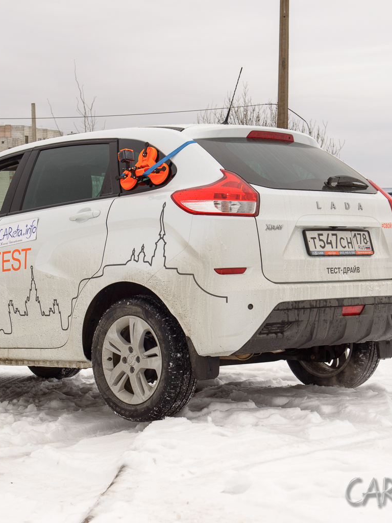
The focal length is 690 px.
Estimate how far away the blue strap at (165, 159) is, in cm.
391.4
